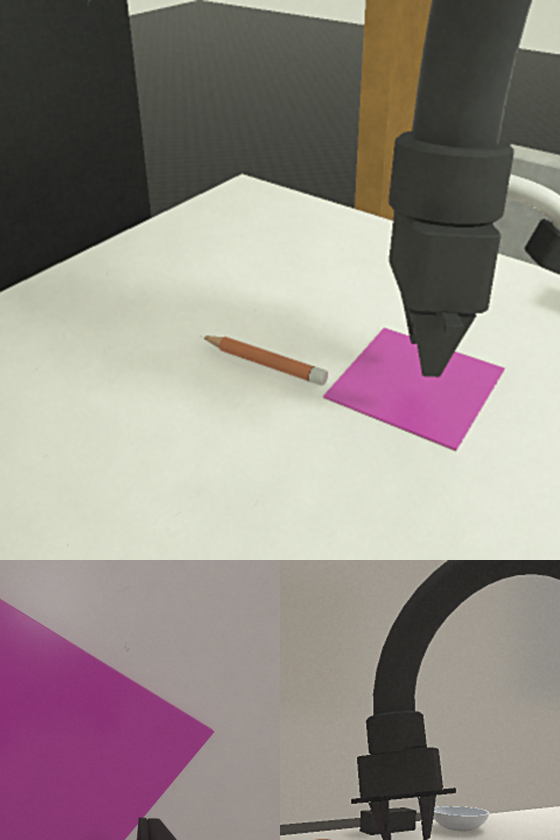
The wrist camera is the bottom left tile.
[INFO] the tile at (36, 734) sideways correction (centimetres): 1.2 left
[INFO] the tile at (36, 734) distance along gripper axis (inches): 1.0
